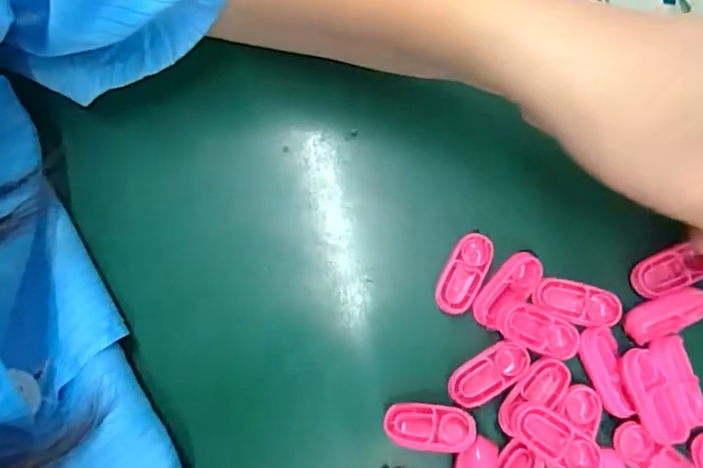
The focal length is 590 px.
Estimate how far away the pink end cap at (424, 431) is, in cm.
22.2
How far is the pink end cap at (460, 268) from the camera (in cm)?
23.9
